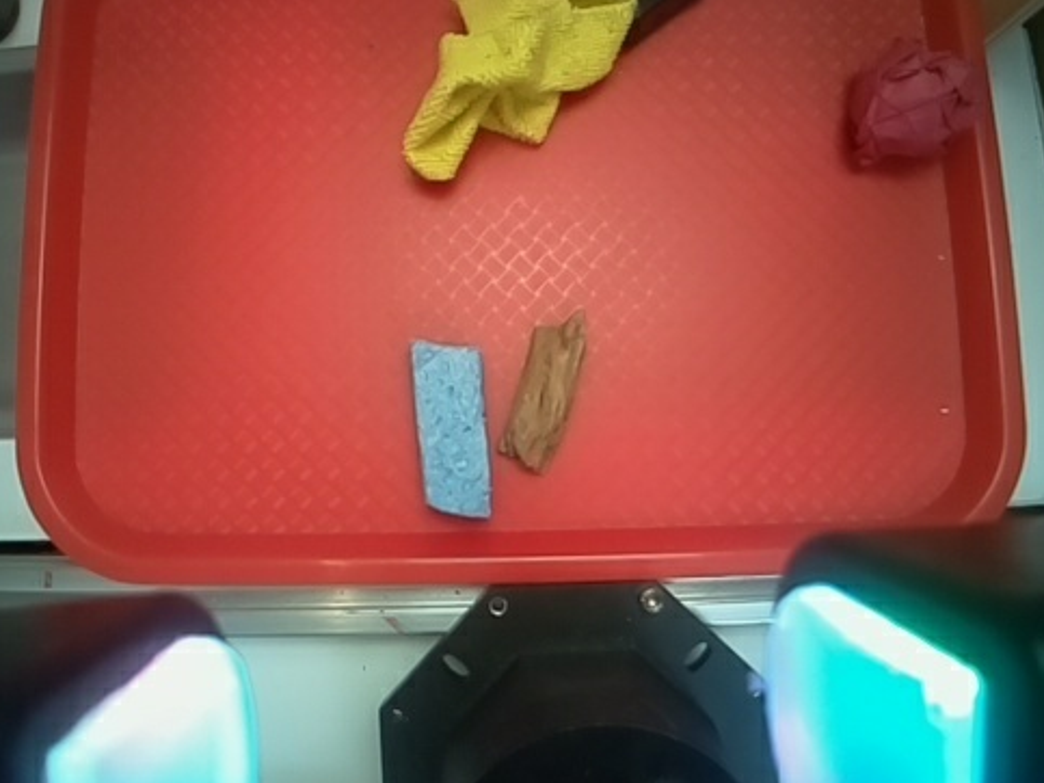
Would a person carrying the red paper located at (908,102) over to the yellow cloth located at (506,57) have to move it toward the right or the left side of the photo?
left
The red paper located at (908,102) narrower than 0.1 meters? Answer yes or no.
yes
